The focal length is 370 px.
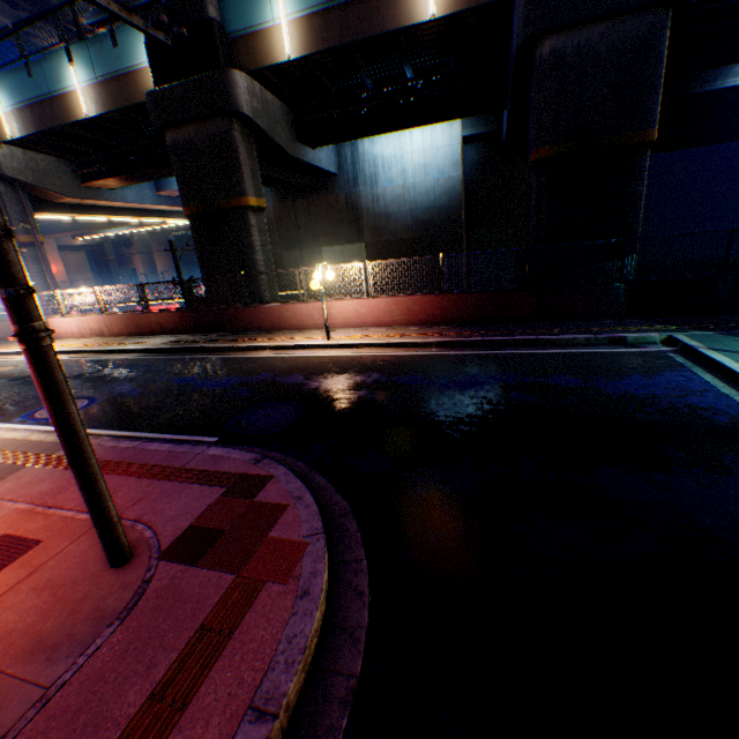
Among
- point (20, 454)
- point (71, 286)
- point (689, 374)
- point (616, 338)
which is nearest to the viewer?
point (20, 454)

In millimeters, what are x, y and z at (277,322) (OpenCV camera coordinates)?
(-3538, -1803, 14242)

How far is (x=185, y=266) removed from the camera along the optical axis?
68.3 m

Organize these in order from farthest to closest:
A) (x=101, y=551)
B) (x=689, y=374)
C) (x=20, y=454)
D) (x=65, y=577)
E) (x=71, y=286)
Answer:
(x=71, y=286) → (x=689, y=374) → (x=20, y=454) → (x=101, y=551) → (x=65, y=577)

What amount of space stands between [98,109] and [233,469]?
19266 mm

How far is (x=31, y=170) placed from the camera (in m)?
19.1

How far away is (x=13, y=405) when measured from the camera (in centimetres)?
966

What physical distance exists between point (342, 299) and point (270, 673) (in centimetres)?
1202

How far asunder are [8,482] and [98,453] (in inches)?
44.5

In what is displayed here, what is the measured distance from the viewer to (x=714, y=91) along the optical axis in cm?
1692

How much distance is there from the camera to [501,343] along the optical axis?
33.4 feet

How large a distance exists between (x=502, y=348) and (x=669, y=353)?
3.57 meters

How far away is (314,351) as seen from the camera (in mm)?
11703

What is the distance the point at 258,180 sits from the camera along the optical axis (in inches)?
603

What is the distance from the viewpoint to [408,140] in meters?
20.8

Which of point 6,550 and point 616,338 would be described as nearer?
point 6,550

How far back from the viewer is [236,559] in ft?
11.9

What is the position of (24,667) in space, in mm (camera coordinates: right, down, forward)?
(-2647, 2292, 2838)

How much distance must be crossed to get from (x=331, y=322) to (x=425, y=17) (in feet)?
33.2

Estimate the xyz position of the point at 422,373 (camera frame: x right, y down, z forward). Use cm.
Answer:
(125, 10, 880)

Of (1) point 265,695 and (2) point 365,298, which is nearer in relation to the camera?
(1) point 265,695

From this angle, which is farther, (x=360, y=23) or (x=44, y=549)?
(x=360, y=23)

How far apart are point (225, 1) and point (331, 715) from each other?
19.4 metres
